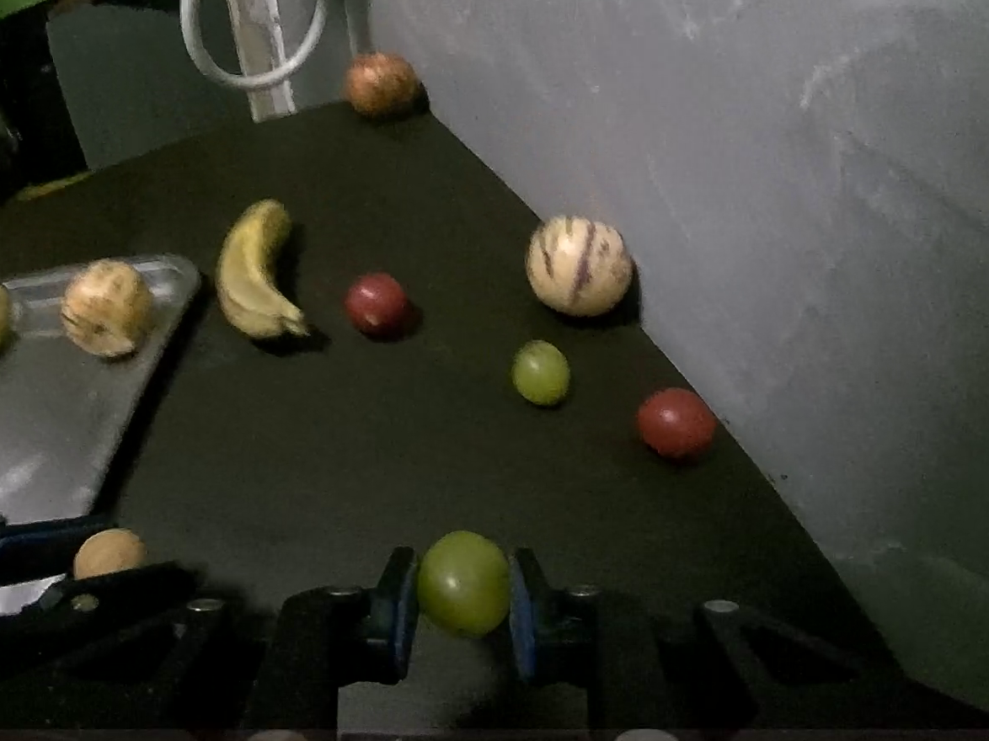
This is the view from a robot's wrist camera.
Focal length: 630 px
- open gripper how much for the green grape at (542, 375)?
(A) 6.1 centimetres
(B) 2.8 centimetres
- (B) 2.8 centimetres
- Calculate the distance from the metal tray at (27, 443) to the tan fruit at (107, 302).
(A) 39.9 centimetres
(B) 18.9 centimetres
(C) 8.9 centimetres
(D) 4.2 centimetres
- (C) 8.9 centimetres
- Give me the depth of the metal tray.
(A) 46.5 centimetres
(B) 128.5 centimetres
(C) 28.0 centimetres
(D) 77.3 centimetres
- (C) 28.0 centimetres
